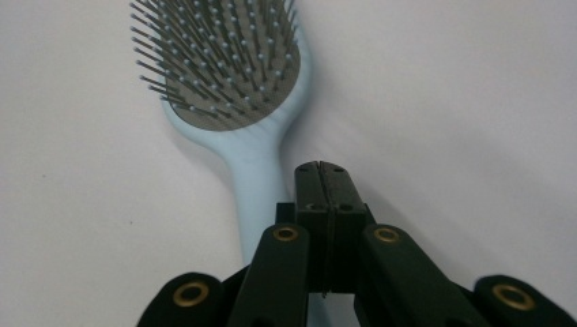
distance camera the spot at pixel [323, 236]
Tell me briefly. 2.9 in from the camera.
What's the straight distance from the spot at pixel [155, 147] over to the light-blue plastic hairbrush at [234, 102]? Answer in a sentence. That's roughly 2.5 in.
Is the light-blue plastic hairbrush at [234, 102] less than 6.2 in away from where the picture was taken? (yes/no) yes
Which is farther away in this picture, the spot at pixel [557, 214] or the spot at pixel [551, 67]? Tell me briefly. Probably the spot at pixel [551, 67].
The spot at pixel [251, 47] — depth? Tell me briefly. Roughly 4.0 in.
